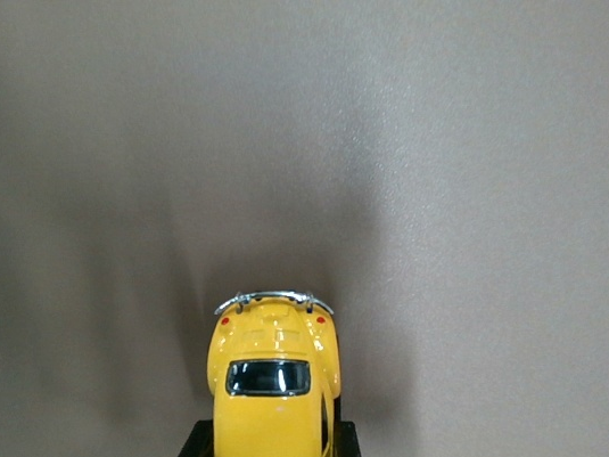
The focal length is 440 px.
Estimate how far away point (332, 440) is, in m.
0.144
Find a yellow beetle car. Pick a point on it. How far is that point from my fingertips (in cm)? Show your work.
Where the fingertips would meet: pixel (274, 445), depth ≈ 16.4 cm
Yellow beetle car: pixel (273, 376), depth ≈ 13.4 cm
Ahead = object depth − fingertip depth = 13.4 − 16.4 = -3.0 cm
Right of the fingertips ≈ 0.2 cm
Down from the fingertips ≈ -3.2 cm
Total distance = √(ahead² + right² + down²) = √((-3.0)² + 0.2² + (-3.2)²) = 4.4 cm
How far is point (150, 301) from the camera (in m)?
0.152
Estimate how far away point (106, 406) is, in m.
0.160
